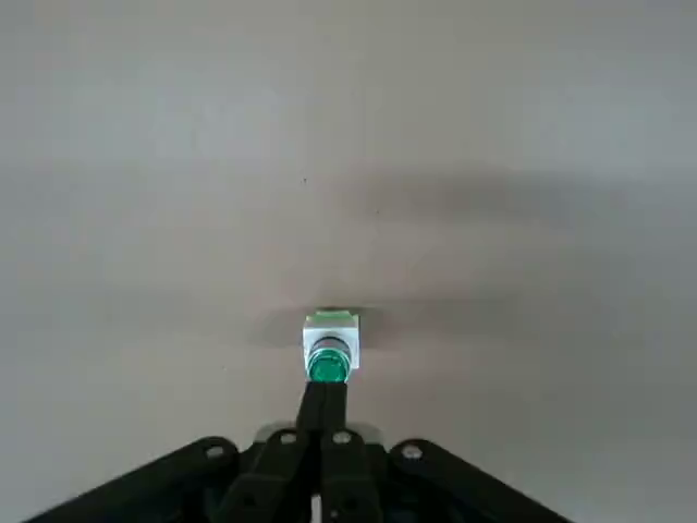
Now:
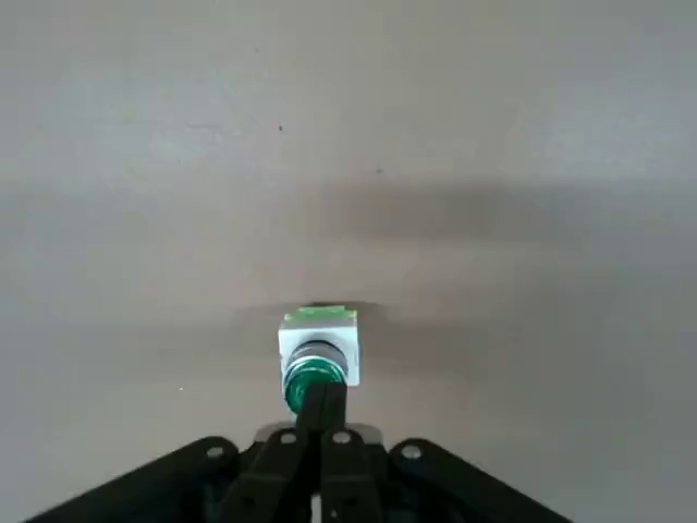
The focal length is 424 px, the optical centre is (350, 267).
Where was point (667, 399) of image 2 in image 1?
[594, 386]
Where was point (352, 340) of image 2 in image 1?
[354, 337]
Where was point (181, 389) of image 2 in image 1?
[223, 371]
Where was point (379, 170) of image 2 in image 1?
[377, 210]
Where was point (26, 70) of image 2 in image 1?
[119, 133]
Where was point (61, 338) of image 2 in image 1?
[134, 330]
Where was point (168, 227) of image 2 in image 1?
[218, 249]
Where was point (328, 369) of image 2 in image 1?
[338, 358]
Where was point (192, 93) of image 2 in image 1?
[239, 151]
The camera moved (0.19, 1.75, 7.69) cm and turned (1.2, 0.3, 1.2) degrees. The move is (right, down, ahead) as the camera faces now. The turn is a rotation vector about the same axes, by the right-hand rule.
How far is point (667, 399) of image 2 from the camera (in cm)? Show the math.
Match in image 1: (594, 386)
Lens distortion: small
With the camera's turn undone = (594, 386) rotated by (-1.2, -0.3, -1.2) degrees = (595, 390)
Parallax in x = 595 - 667 = -72 px
Pixels from centre = 595 - 350 = 245 px
Depth = (focal length * move right - pixels from centre * move ahead) / parallax = (424 * 0.19 - 245 * 7.69) / (-72) = (80.56 - 1884.05) / (-72) = -1803.49 / (-72) = 25.0 cm
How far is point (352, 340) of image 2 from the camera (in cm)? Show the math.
Match in image 1: (354, 337)
Lens distortion: small
With the camera's turn undone = (354, 337) rotated by (-1.2, -0.3, -1.2) degrees = (353, 346)
Parallax in y = 346 - 340 = 6 px, too small to triangulate
Depth ≈ 20.0 cm
